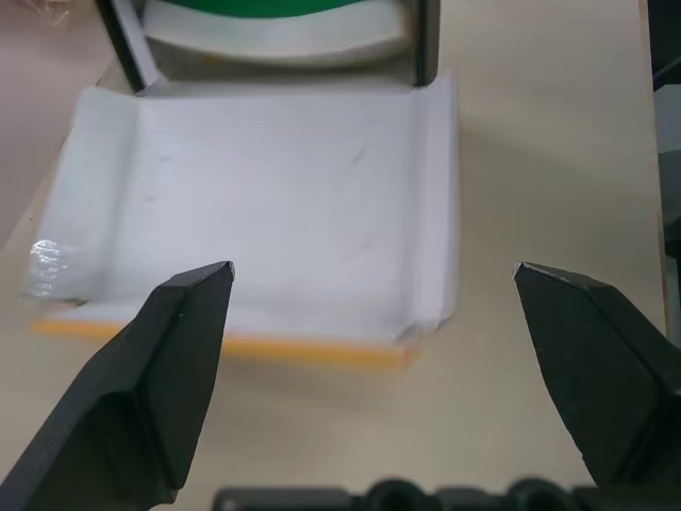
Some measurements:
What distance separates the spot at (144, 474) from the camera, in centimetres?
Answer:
The depth is 6.5 centimetres.
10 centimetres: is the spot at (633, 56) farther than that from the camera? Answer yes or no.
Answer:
Yes
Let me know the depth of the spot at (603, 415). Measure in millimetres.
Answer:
Roughly 70 millimetres.
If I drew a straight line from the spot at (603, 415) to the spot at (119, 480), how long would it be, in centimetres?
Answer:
About 7.8 centimetres.
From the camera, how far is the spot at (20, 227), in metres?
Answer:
I'd estimate 0.211 metres.
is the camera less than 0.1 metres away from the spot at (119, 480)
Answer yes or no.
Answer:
Yes
